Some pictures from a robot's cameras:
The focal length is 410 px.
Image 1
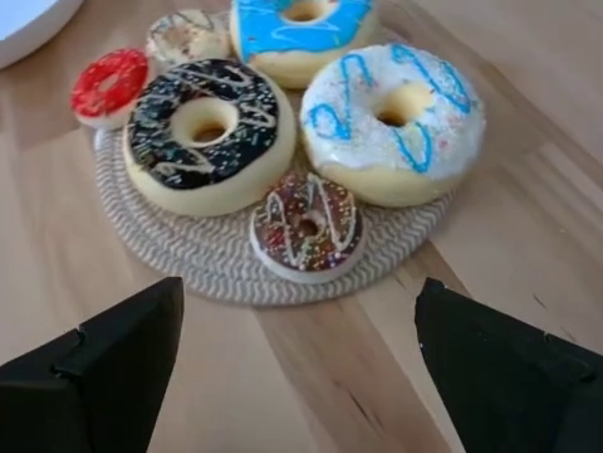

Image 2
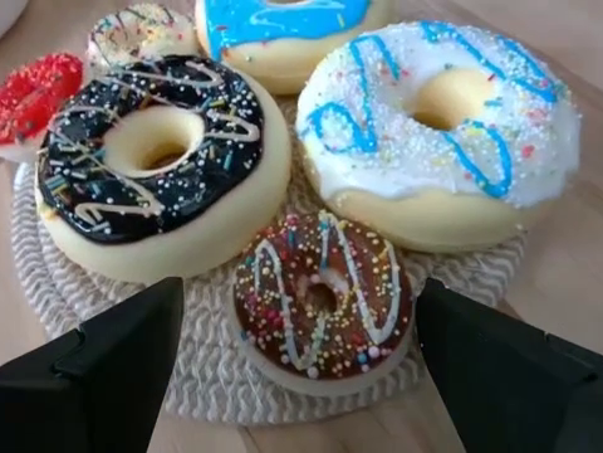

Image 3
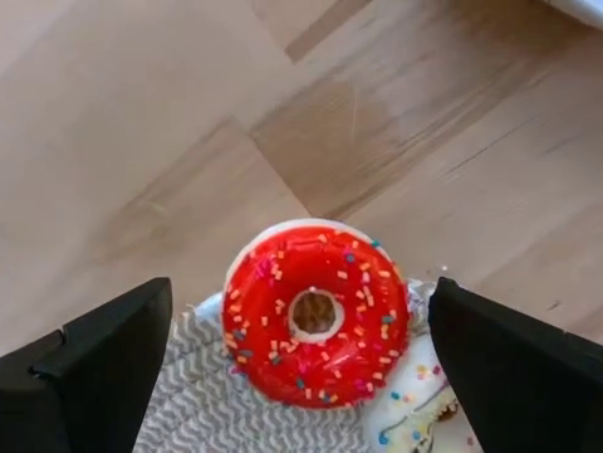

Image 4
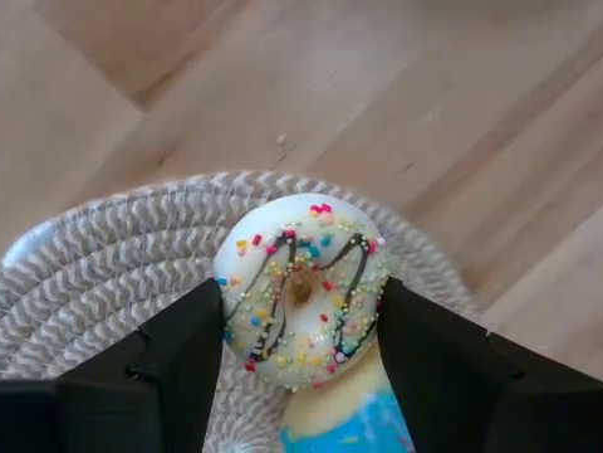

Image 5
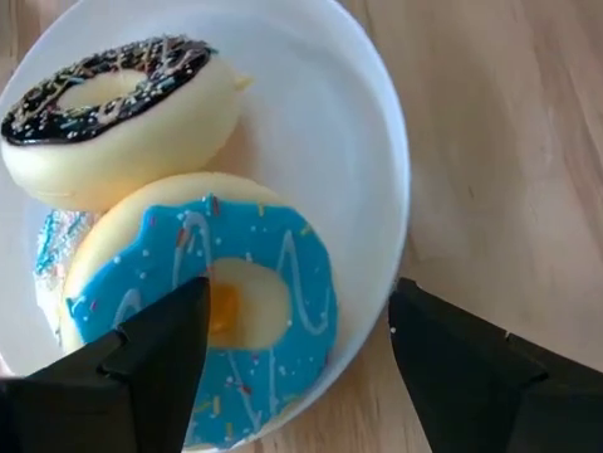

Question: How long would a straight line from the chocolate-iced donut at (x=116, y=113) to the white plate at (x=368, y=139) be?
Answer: 3.2 inches

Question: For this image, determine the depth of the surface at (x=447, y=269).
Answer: 5.4 inches

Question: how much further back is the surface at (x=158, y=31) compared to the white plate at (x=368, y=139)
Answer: 1.4 inches

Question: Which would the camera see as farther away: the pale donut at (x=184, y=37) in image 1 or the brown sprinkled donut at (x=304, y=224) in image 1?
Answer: the pale donut

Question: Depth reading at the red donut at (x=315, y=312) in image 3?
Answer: 3.8 inches

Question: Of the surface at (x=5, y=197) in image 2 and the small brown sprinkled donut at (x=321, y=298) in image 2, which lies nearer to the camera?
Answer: the small brown sprinkled donut at (x=321, y=298) in image 2

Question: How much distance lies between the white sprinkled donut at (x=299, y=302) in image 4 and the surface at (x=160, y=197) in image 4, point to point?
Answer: 2.0 inches

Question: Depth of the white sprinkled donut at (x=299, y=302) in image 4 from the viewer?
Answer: 3.9 inches

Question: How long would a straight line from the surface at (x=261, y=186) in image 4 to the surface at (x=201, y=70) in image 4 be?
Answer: 1.4 inches

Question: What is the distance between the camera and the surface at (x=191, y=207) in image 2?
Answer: 4.1 inches

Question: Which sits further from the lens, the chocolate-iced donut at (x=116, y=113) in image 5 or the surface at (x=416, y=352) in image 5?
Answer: the chocolate-iced donut at (x=116, y=113) in image 5

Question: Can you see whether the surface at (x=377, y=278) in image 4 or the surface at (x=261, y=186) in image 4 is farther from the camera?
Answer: the surface at (x=261, y=186) in image 4

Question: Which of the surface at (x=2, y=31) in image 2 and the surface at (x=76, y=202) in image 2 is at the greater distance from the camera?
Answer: the surface at (x=2, y=31) in image 2

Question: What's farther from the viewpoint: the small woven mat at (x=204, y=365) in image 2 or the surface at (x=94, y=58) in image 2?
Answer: the surface at (x=94, y=58) in image 2

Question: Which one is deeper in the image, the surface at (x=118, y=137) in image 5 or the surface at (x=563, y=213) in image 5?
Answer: the surface at (x=563, y=213) in image 5

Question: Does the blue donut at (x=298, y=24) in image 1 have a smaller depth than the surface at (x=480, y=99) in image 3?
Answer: no

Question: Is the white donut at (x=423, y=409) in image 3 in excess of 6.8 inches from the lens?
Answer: no

